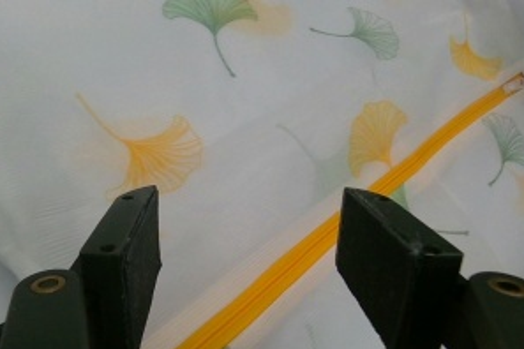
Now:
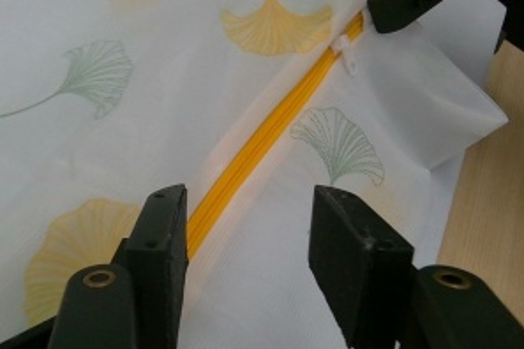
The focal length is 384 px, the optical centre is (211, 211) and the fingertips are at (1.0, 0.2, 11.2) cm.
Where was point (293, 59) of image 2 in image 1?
[479, 81]
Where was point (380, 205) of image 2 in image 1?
out of view
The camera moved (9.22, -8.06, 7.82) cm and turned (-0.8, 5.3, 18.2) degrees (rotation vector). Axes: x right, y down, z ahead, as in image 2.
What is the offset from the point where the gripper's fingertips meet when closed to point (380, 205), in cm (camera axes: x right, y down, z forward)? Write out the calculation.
Same point in image 1: out of view, so can't triangulate
Estimated depth ≈ 20.2 cm
Right of the camera = (x - centre x) × depth / focal length = (380 - 211) × 20.2 / 384 = 8.9 cm
Down from the camera = (y - centre y) × depth / focal length = (205 - 211) × 20.2 / 384 = -0.3 cm
From the fingertips = (right, down, depth) - fingertips = (8.9, -0.3, 20.2) - (1.0, 0.2, 11.2) = (7.9, -0.5, 9.0) cm
Is that point where the fingertips would close? no
